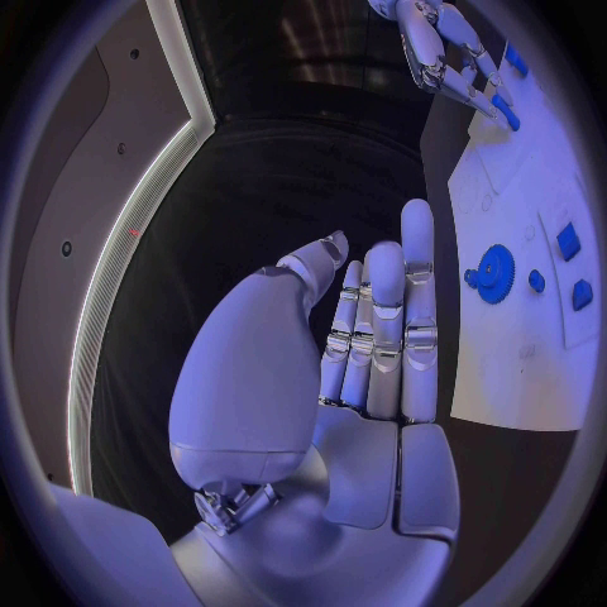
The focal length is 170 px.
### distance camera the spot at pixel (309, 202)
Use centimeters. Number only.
74.2

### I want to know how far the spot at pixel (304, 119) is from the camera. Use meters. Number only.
0.959

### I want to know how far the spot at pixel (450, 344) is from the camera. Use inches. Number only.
9.0

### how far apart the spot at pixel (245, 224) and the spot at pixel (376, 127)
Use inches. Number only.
39.8

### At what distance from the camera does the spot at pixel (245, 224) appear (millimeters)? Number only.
748

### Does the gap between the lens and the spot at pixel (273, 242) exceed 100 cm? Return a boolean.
false

